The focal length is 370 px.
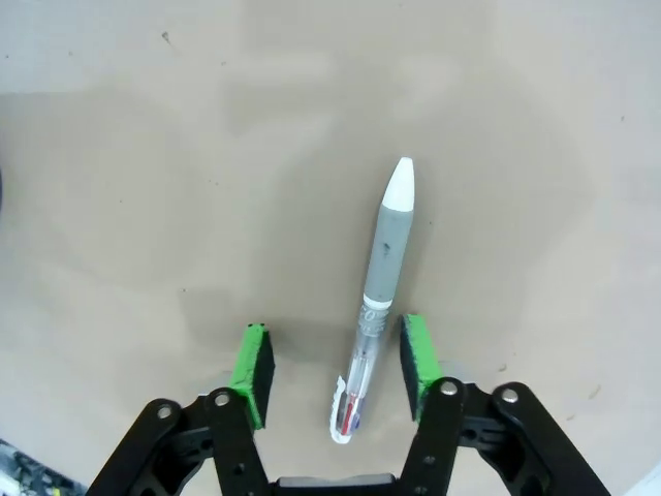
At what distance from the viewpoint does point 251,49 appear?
10.4cm

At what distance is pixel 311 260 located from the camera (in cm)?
13.8

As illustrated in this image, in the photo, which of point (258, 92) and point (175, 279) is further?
point (175, 279)

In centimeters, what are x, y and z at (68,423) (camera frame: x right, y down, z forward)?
(-19.4, 12.3, 20.8)

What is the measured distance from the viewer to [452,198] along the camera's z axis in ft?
0.409

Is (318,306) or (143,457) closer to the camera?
(143,457)

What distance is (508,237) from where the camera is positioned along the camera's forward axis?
0.428ft

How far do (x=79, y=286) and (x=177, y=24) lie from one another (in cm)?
12.4

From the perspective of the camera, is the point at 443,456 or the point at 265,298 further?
the point at 265,298

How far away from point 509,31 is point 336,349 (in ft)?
0.459

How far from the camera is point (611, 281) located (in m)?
0.138

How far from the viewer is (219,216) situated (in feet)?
0.429

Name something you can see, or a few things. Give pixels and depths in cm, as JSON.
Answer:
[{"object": "silver-white pen", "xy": [387, 253], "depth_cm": 12.6}]

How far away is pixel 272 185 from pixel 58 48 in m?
0.104

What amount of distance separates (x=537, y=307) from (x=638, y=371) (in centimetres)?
11.4

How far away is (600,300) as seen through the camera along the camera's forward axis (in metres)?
0.142

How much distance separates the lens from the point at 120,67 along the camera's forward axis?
0.344 feet

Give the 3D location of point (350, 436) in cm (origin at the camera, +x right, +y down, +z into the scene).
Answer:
(1.0, 9.4, 17.9)
